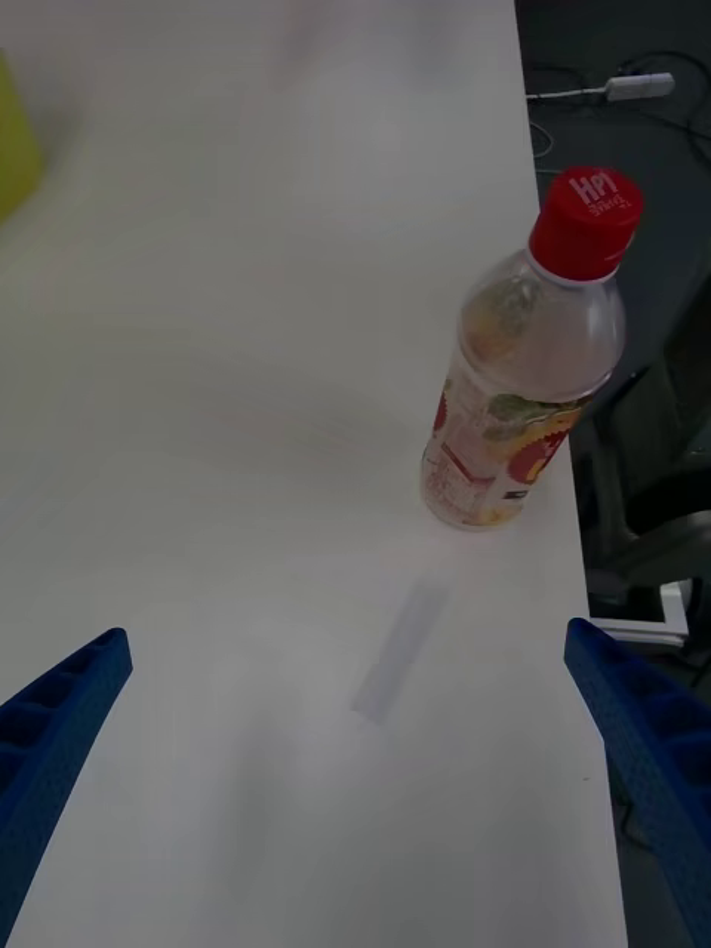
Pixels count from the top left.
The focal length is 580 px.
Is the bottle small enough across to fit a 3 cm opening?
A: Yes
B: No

B: No

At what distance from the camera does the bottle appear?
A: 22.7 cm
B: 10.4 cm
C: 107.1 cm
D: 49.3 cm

A: 22.7 cm

